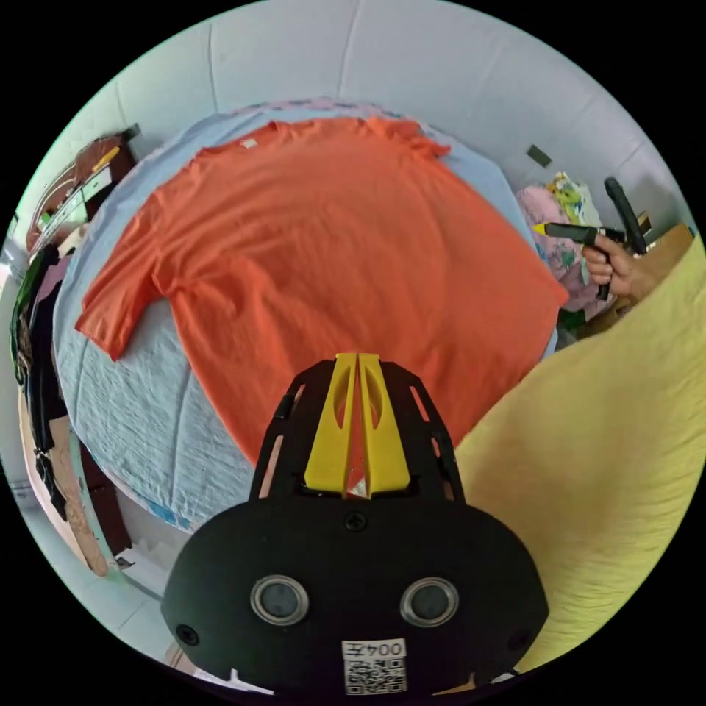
| point x=398, y=296 depth value | 259 mm. |
| nearest pick (point x=237, y=352, point x=362, y=207) | Point x=237, y=352. |
| distance from camera to point x=270, y=318 | 222 mm. |
| point x=237, y=352 to point x=398, y=296 straight line | 207 mm. |
| point x=405, y=398 distance from lens | 90 mm. |
| point x=206, y=466 camera range | 184 mm. |
| point x=388, y=218–point x=270, y=318 distance | 241 mm. |
